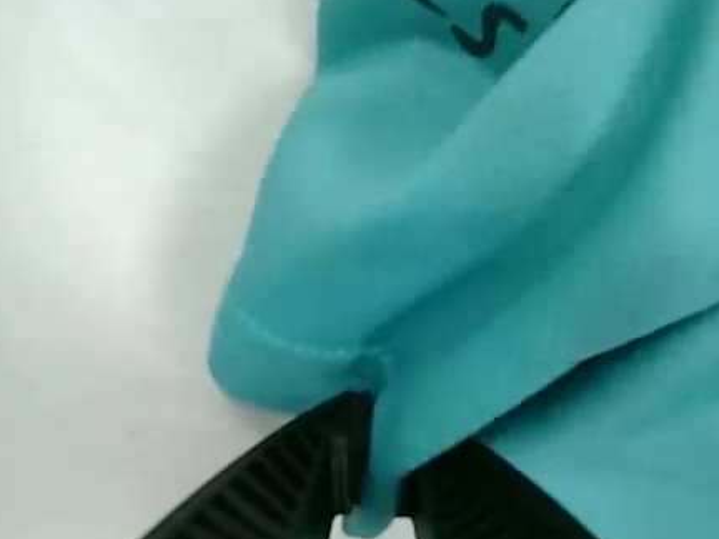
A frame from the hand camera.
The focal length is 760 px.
If I'm looking through this camera, how far away is pixel <658, 376>?

around 12.3cm

Say how far pixel <500, 519> is from pixel <658, 376>.

around 4.2cm

What's the distance to pixel <378, 330> from the camera position?

around 12.5cm

Depth reading at pixel <247, 346>?

around 12.9cm

